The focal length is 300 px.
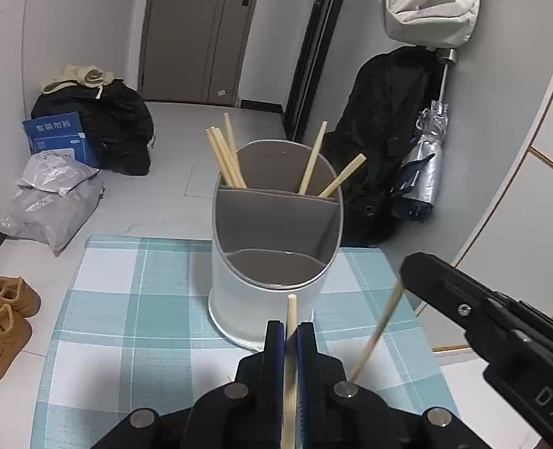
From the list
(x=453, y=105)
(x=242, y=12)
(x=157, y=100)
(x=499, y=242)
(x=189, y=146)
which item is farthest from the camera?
(x=157, y=100)

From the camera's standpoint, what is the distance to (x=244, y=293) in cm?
23.6

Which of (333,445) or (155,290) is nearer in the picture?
(333,445)

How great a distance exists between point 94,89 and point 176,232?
71.0 cm

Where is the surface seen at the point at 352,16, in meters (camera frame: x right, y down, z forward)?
(0.257, -0.754, 0.868)

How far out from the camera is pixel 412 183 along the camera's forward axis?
46.6cm

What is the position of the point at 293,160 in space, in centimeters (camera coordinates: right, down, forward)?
(1.6, -6.0, 27.8)

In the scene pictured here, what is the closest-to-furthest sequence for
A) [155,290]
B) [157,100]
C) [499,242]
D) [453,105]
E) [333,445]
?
[333,445] < [155,290] < [499,242] < [453,105] < [157,100]

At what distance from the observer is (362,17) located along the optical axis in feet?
2.79

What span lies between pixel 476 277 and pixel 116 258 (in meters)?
0.57

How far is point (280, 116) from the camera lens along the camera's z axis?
237.3cm

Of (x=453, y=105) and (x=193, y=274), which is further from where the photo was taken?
(x=453, y=105)

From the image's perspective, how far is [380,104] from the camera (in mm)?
460

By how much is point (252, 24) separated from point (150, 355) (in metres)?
2.41

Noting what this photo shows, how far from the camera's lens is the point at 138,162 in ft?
4.04

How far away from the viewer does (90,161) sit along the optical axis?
1.09 metres

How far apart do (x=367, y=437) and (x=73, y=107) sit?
1296mm

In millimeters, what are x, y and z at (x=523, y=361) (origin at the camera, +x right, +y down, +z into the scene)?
(70, 36, 56)

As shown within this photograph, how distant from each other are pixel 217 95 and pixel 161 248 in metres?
2.27

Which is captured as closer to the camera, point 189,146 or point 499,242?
point 499,242

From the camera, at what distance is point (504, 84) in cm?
33.0

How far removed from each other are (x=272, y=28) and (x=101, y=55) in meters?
1.27

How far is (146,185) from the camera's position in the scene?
123.7 centimetres
